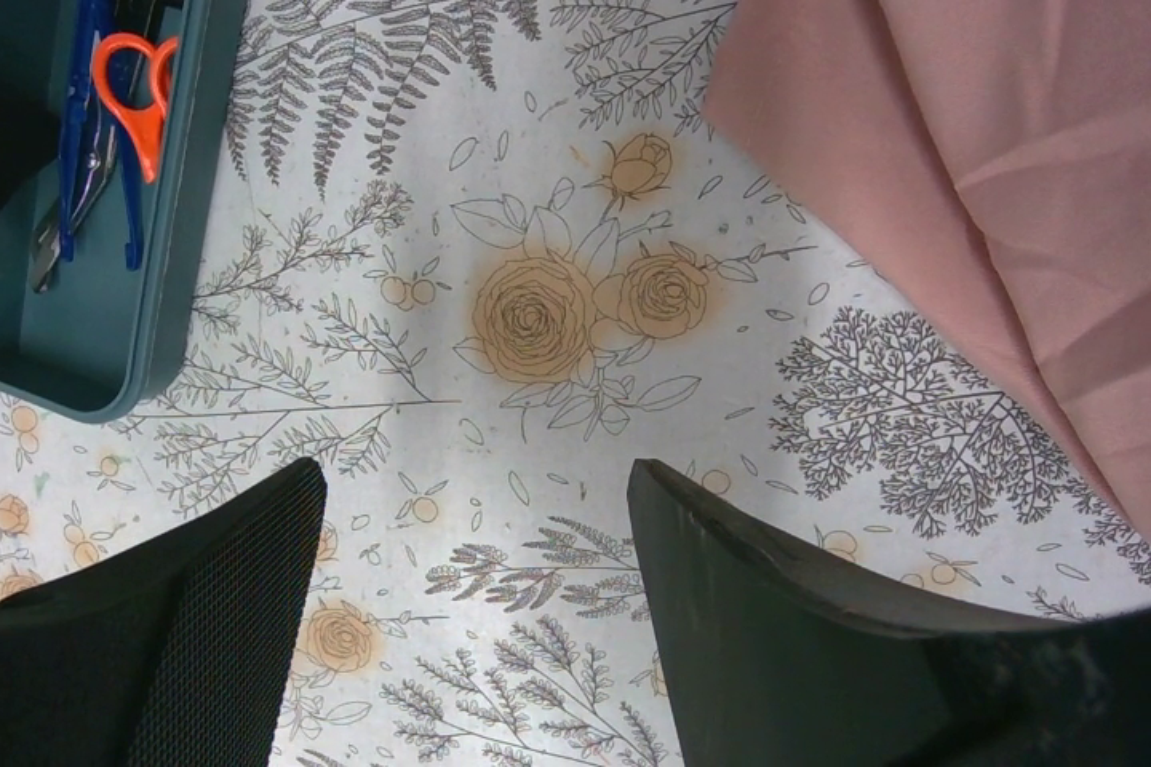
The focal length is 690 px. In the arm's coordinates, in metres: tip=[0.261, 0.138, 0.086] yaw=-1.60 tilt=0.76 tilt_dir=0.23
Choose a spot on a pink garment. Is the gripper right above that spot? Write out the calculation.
Pink garment: at (940, 119)
Where the gripper would land: (540, 410)
Error right in the picture: about 0.102 m
Error up in the picture: about 0.080 m
Picture right, in the arm's axes = (cos(yaw), sin(yaw)) = (cos(-1.60), sin(-1.60)) = (-0.029, -1.000)
Picture up, in the arm's axes = (-sin(yaw), cos(yaw)) = (1.000, -0.029)
Move = error right * picture right + error up * picture up = 0.102 * (-0.029, -1.000) + 0.080 * (1.000, -0.029) = (0.077, -0.104) m
New position = tip + move = (0.261, 0.138) + (0.077, -0.104) = (0.338, 0.034) m
Length of the move = sqrt(0.077^2 + (-0.104)^2) = 0.129 m
Lined up (within 0.02 m)? 0.129 >= 0.02, so no
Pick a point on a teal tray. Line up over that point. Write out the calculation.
Teal tray: at (75, 347)
Where the gripper would land: (540, 410)
Error right in the picture: about -0.181 m
Error up in the picture: about 0.020 m
Picture right, in the arm's axes = (cos(yaw), sin(yaw)) = (cos(-1.60), sin(-1.60)) = (-0.029, -1.000)
Picture up, in the arm's axes = (-sin(yaw), cos(yaw)) = (1.000, -0.029)
Move = error right * picture right + error up * picture up = -0.181 * (-0.029, -1.000) + 0.020 * (1.000, -0.029) = (0.025, 0.180) m
New position = tip + move = (0.261, 0.138) + (0.025, 0.180) = (0.286, 0.318) m
Length of the move = sqrt(0.025^2 + 0.180^2) = 0.182 m
Lined up to begin with (within 0.02 m)? 0.182 >= 0.02, so no
